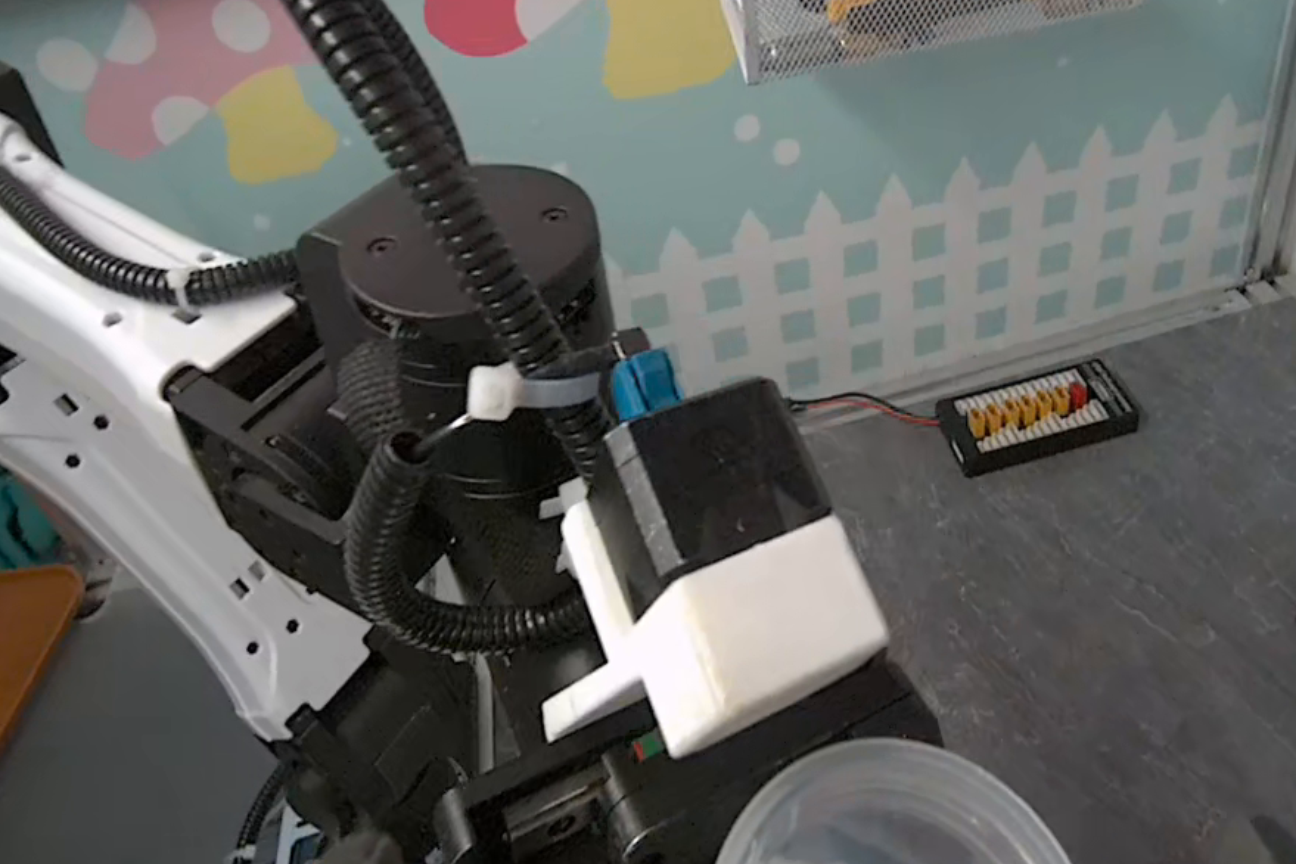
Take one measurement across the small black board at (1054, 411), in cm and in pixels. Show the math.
Physical span ~ 15.2 cm
Edges: (945, 442), (1127, 391)
Span in the image = sqrt((1127 - 945)**2 + (442 - 391)**2) = 189 px
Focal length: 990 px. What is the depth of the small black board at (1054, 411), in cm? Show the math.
Distance = focal length * physical span / span in the image = 990 * 15.2 / 189 = 79.6 cm
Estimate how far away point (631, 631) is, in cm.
16.8
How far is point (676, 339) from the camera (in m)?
0.839
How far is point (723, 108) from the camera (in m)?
0.737
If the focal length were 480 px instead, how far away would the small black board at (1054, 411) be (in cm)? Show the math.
Distance = focal length * physical span / span in the image = 480 * 15.2 / 189 = 38.6 cm
